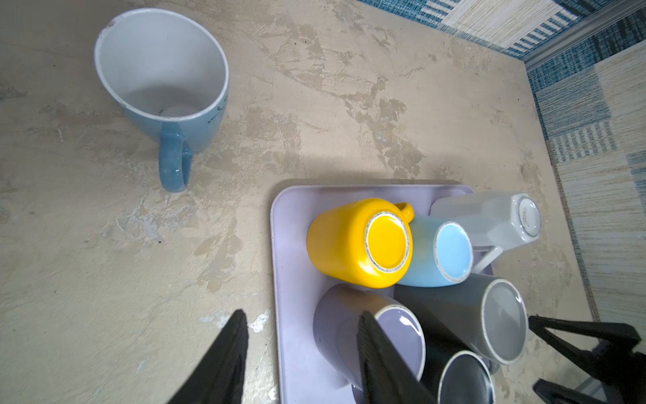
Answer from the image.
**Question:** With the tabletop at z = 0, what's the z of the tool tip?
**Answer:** The tips are 17.5cm up.

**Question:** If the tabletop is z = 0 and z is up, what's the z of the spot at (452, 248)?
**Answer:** It's 10.6cm up.

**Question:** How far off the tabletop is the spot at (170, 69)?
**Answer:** It's 5.4cm up.

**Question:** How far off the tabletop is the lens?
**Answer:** The camera is at 27.1cm.

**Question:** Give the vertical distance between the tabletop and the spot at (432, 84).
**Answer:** Its height is 0.0cm.

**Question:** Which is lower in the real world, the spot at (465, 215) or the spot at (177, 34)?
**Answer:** The spot at (465, 215) is lower.

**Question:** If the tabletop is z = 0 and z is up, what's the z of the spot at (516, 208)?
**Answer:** Its height is 11.4cm.

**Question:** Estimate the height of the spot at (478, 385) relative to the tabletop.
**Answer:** It's 9.8cm up.

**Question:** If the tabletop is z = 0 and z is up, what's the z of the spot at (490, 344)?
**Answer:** It's 11.6cm up.

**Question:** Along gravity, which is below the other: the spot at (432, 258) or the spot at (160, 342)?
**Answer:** It's the spot at (160, 342).

